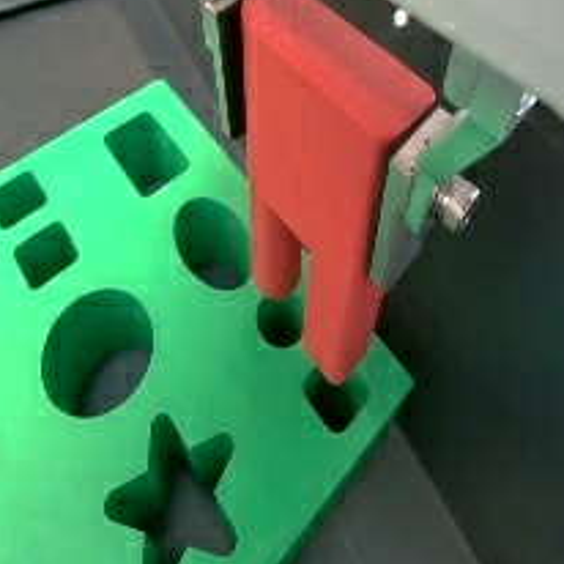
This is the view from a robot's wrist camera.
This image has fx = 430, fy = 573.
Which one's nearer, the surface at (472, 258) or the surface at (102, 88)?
Looks like the surface at (472, 258).

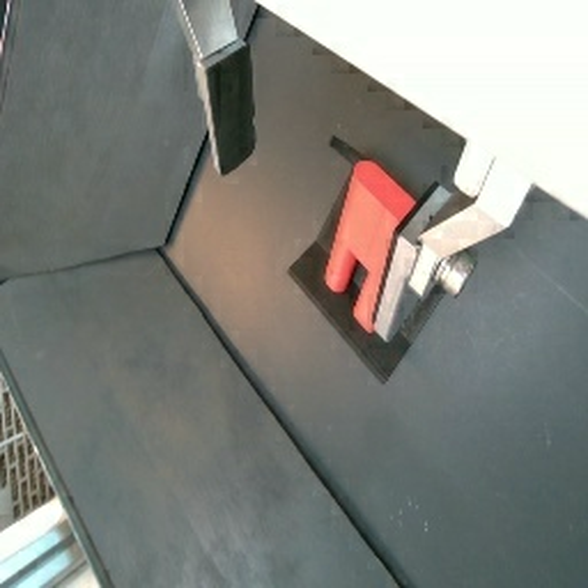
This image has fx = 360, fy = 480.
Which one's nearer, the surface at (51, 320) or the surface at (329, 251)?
Looks like the surface at (329, 251).

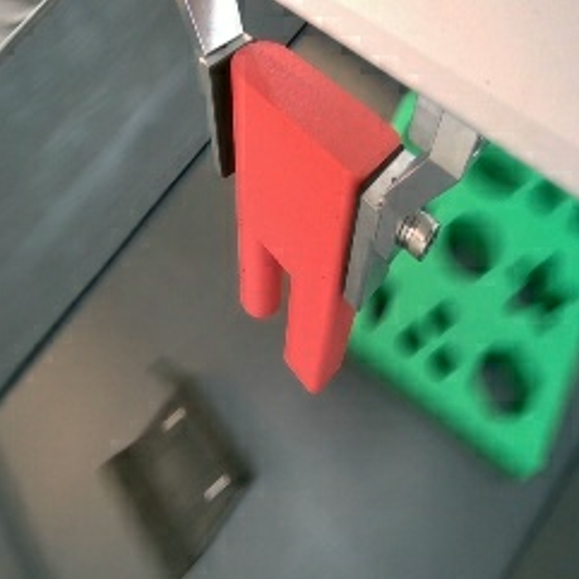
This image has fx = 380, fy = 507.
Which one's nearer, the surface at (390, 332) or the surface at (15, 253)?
Looks like the surface at (390, 332).

